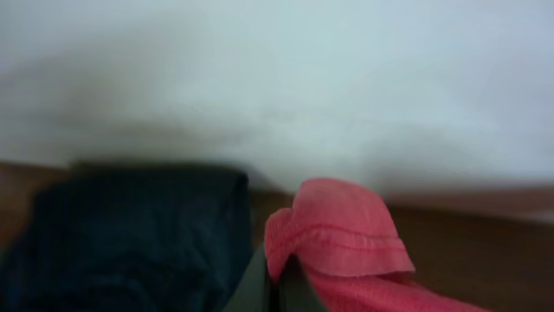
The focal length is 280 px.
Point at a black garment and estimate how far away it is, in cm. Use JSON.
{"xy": [135, 243], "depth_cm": 32.2}
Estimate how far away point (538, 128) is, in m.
0.25
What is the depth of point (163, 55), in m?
0.23
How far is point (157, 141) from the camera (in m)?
0.35
